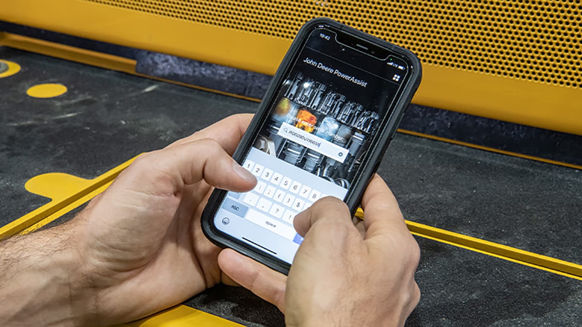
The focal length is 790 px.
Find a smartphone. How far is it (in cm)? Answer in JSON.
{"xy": [313, 136], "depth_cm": 48.2}
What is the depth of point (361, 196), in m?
0.462
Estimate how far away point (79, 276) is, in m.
0.441
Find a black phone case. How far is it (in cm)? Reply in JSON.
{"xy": [263, 114], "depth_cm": 48.7}
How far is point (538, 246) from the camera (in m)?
0.518
